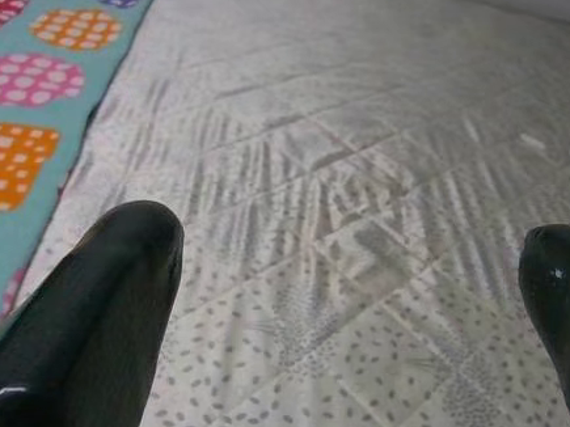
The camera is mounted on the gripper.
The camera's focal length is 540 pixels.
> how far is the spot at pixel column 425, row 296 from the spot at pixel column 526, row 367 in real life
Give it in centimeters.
Around 11cm.
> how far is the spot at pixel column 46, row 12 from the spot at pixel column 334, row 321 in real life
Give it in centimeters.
Around 64cm.
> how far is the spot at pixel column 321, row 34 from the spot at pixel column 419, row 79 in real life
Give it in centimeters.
Around 20cm.
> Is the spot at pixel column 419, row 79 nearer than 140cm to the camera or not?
yes
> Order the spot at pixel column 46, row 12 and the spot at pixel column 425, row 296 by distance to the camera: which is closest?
Looks like the spot at pixel column 425, row 296.
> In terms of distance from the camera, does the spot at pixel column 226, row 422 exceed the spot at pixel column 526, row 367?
no
